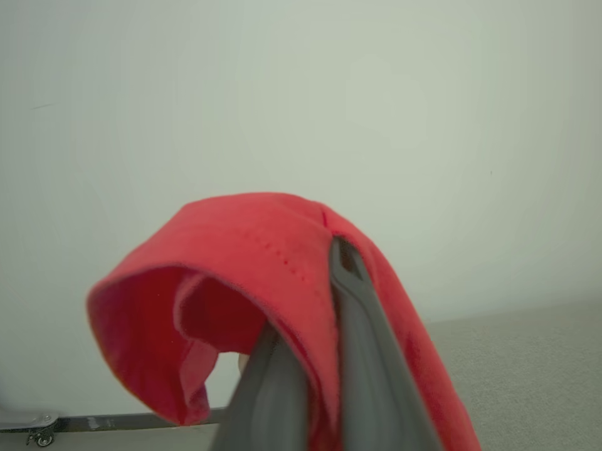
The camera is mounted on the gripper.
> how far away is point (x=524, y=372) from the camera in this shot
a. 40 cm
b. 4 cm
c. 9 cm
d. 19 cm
a
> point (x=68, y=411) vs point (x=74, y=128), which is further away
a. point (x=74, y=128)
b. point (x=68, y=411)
b
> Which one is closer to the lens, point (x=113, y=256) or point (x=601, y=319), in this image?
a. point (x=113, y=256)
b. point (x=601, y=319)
b
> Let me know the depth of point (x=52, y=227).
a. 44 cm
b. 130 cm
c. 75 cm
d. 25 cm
c
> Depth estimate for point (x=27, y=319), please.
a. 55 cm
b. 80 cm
b
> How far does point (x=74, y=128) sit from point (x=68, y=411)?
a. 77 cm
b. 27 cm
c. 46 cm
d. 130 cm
a
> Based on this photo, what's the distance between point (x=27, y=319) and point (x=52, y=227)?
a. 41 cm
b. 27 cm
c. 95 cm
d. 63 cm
b
